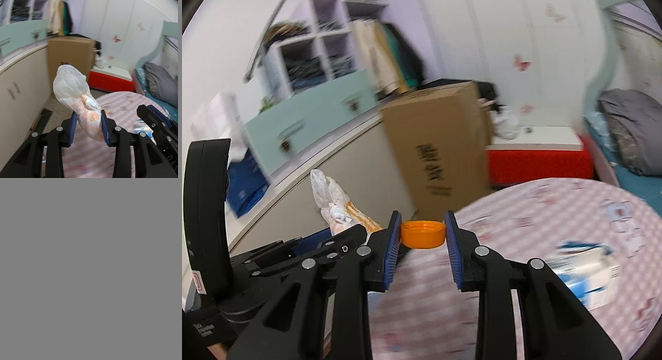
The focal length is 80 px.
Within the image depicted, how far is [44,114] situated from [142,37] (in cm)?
184.5

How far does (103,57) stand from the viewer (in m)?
1.204

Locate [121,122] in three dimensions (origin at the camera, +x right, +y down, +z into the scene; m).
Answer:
(0.116, 0.117, 0.266)

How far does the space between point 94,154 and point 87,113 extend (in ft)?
0.536

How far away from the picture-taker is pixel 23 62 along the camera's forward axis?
47.6cm

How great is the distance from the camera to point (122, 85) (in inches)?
48.20

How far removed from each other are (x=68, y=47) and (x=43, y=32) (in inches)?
14.79

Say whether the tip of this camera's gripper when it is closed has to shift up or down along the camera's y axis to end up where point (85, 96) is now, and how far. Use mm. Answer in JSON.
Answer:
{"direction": "up", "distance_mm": 29}

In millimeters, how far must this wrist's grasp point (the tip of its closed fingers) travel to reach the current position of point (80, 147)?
133

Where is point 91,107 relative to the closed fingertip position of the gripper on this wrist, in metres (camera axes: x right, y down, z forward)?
(0.005, -0.014, -0.023)

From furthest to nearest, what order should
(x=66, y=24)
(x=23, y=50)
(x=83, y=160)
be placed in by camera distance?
(x=66, y=24) → (x=23, y=50) → (x=83, y=160)

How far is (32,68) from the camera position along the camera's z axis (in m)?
0.604

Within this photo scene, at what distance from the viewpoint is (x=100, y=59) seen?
3.831ft

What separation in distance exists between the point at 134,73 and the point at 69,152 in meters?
1.541

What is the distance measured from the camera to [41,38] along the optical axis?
2.159 feet

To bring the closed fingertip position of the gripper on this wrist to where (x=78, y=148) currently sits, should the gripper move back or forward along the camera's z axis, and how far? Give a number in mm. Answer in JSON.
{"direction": "forward", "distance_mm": 53}

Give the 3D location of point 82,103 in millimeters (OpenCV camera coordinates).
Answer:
(-8, 19, 107)

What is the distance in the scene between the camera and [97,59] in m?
1.167

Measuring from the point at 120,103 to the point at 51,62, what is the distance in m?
0.774

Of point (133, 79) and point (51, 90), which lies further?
point (133, 79)

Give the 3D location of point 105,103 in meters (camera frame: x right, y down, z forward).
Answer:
(0.067, 0.055, 0.326)

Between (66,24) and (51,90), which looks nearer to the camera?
(66,24)

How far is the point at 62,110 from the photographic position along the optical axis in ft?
3.383

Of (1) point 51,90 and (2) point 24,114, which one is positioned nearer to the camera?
(2) point 24,114

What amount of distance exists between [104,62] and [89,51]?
1.990 ft

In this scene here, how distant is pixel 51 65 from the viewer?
81.8cm

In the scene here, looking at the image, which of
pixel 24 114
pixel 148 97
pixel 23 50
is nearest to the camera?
pixel 23 50
